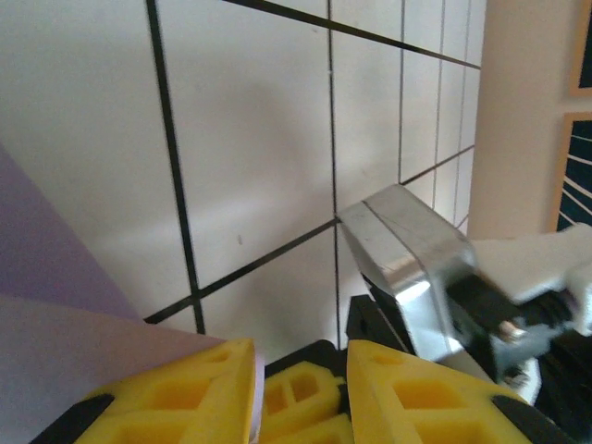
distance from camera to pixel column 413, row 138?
29.7 centimetres
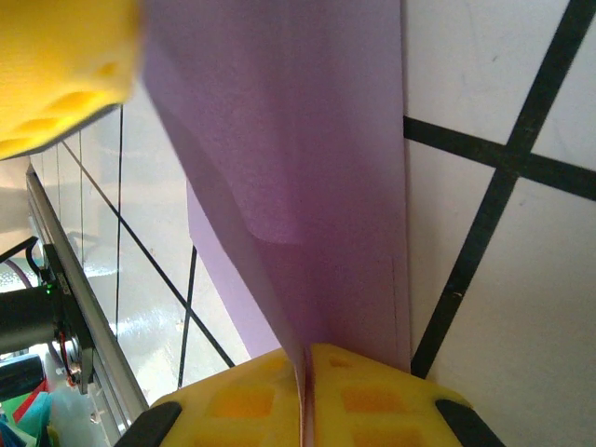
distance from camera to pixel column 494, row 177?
6.2 centimetres
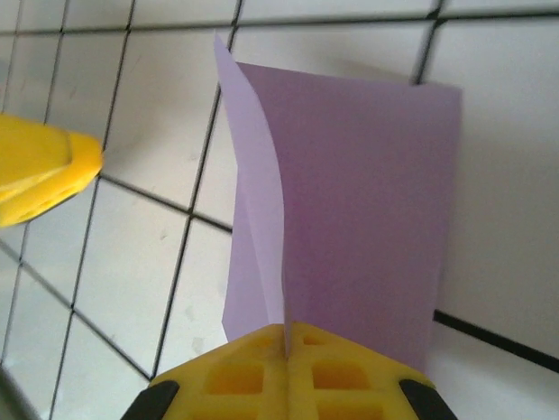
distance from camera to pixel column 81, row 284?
25.2 centimetres
